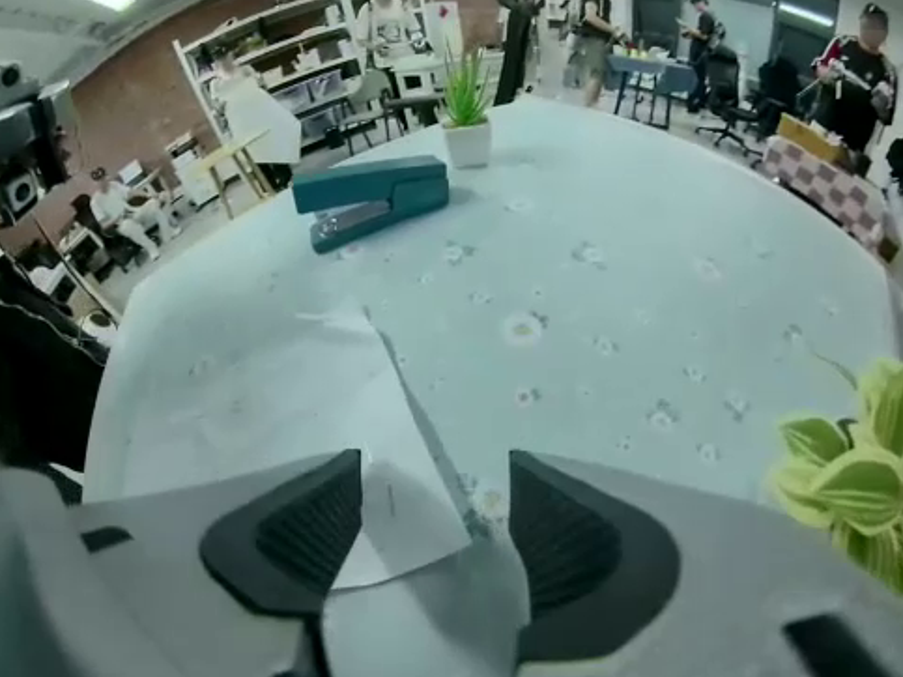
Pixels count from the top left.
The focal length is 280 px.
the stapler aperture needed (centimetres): 5.2
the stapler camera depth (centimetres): 21.6
